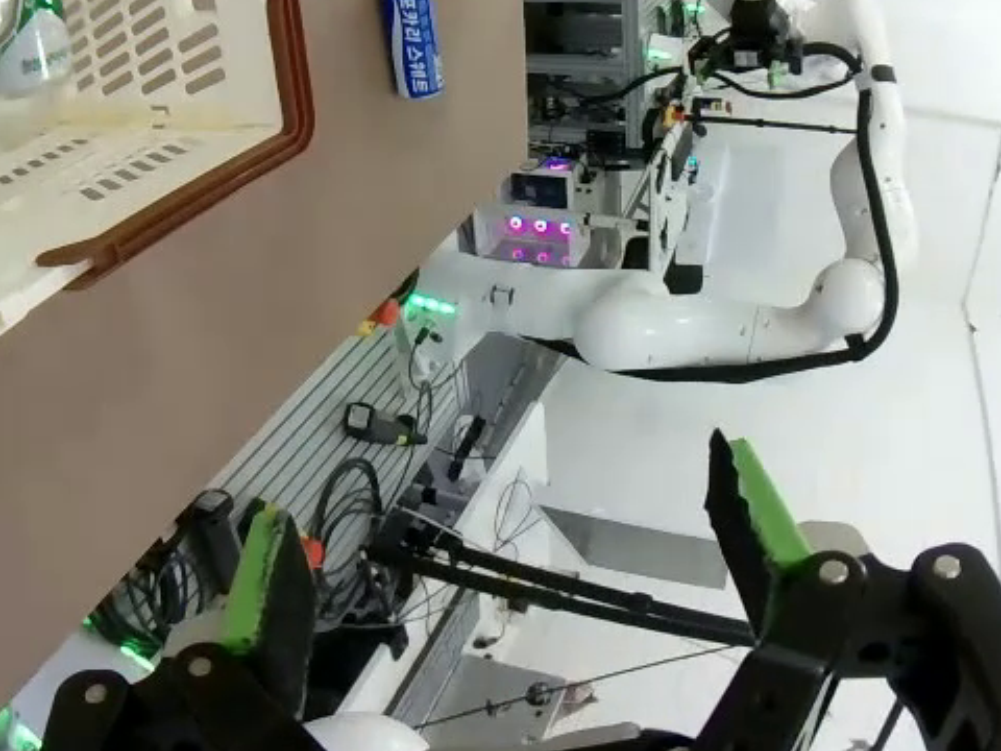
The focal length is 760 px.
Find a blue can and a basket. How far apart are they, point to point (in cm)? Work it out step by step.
Blue can: pixel (405, 32), depth ≈ 75.7 cm
Basket: pixel (286, 19), depth ≈ 33.5 cm
Difference in the image plane ≈ 13.9 cm
Depth difference = 75.7 − 33.5 = 42.2 cm
Total distance = √(difference in the image plane² + depth difference²) = √(13.9² + 42.2²) = 44.4 cm
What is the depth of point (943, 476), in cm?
318.0
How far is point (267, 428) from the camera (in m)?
0.937
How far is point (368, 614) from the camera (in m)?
1.117
